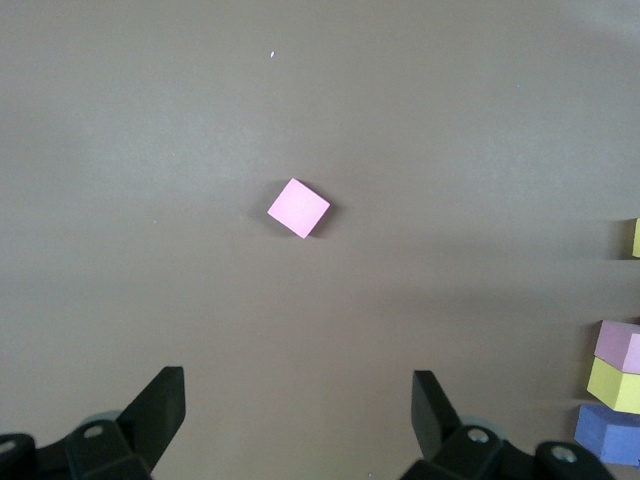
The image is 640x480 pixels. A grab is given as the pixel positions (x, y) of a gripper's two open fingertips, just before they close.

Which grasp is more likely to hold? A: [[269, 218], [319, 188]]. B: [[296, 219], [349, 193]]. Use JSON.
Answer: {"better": "A", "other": "finger_hits_object"}

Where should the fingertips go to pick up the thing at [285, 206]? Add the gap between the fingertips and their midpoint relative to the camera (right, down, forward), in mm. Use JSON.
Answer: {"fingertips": [[276, 190], [323, 224]], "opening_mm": 84, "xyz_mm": [-33, -53, 562]}

